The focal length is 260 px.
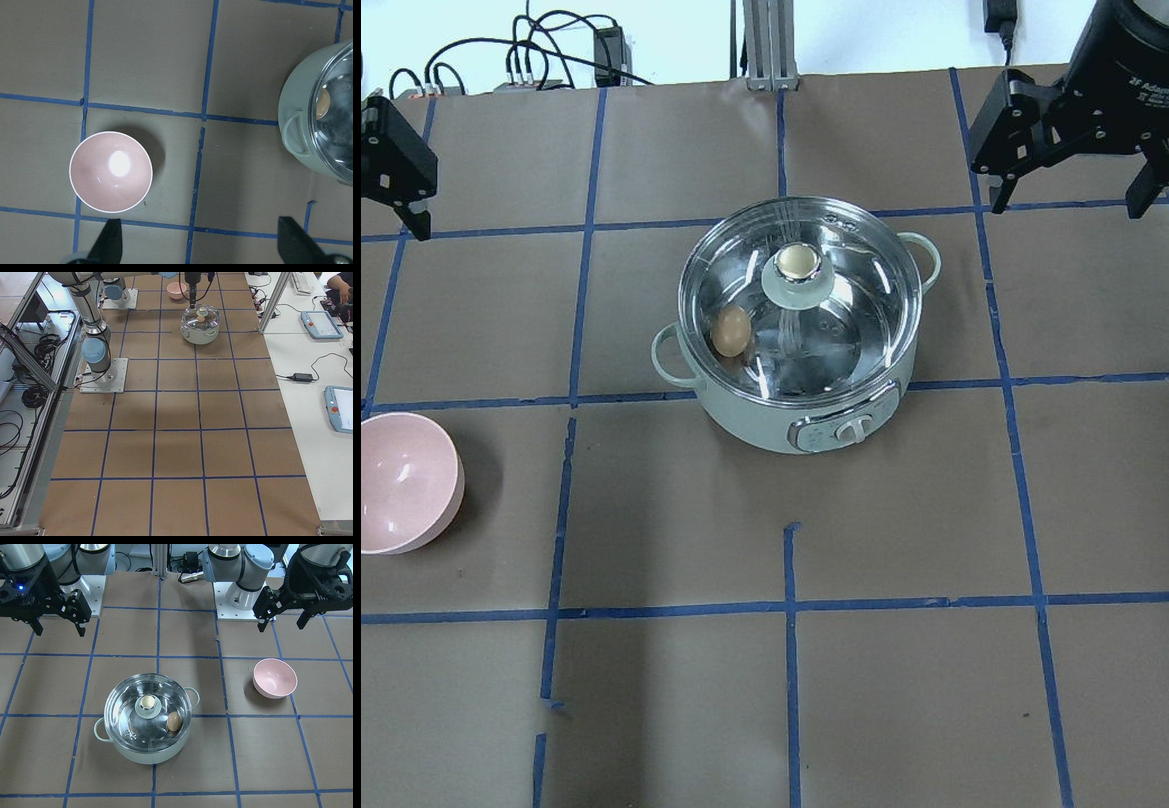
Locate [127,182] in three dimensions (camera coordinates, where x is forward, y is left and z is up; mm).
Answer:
(517, 103, -100)

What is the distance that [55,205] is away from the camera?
0.534 meters

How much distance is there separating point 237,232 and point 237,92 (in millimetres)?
291

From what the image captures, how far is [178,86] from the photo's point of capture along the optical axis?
0.509m

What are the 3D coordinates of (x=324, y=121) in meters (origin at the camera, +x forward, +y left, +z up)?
(0.471, -0.271, 0.021)

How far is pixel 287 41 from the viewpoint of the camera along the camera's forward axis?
0.498 m

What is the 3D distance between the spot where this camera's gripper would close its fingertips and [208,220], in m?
0.399

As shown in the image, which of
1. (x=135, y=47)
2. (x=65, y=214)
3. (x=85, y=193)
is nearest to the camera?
(x=85, y=193)

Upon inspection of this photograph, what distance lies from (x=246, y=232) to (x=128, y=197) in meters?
0.258

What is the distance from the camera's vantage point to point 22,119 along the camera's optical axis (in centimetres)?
51.7

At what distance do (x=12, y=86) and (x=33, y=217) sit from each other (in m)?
0.274

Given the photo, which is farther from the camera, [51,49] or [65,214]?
[65,214]

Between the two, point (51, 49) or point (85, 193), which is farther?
point (51, 49)

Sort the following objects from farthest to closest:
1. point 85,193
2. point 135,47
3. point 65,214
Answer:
point 65,214 > point 135,47 > point 85,193

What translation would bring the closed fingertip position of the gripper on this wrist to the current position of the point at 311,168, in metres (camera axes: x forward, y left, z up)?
(0.283, -0.220, -0.004)

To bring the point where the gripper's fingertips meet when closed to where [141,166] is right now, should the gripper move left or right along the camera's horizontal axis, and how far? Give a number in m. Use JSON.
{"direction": "left", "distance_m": 0.085}

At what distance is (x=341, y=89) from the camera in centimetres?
46.3

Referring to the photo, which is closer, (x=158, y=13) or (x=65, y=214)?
(x=158, y=13)

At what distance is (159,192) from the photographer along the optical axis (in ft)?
1.740

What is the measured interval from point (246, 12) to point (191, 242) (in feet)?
1.571

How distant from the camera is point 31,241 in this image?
542 millimetres

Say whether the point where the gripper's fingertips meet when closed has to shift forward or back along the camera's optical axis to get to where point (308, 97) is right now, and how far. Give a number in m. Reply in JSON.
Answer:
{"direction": "forward", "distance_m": 0.225}

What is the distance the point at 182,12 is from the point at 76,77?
0.243 metres

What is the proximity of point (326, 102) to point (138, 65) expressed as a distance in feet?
1.143

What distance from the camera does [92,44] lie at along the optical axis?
50.2cm

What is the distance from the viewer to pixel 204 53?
0.502 metres

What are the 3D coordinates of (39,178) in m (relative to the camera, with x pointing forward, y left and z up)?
(0.529, 0.287, -0.094)
